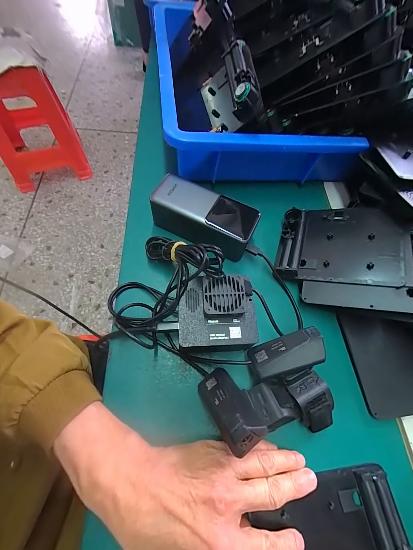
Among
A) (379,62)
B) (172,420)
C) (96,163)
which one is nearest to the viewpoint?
(172,420)

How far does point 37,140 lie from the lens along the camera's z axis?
1.524 metres

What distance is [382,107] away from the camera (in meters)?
0.300

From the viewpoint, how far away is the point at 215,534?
157 millimetres

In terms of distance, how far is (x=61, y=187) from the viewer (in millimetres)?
1320

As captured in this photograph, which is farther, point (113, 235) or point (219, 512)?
point (113, 235)

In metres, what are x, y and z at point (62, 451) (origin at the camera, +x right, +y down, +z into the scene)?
(-0.110, 0.135, 0.183)

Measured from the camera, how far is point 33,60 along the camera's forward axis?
94.4cm

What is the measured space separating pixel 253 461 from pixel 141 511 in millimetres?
89

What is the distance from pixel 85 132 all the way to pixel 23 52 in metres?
0.650

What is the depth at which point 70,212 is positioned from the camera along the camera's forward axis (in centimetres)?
124.8

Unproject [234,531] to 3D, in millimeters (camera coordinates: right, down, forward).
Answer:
(19, 175, 163)

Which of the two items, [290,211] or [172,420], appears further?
[290,211]

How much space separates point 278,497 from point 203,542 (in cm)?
6.7

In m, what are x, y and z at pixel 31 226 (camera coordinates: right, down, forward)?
(-0.877, -0.245, 1.202)

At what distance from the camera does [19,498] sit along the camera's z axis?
235mm

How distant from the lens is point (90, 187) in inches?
52.96

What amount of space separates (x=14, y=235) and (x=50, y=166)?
42.1 centimetres

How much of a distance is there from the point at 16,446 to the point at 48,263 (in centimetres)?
101.9

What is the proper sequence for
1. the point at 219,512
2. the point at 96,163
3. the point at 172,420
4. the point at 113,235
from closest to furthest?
the point at 219,512
the point at 172,420
the point at 113,235
the point at 96,163

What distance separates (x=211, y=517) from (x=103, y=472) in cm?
8.2

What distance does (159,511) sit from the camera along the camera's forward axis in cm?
16.4

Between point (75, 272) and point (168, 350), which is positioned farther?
point (75, 272)
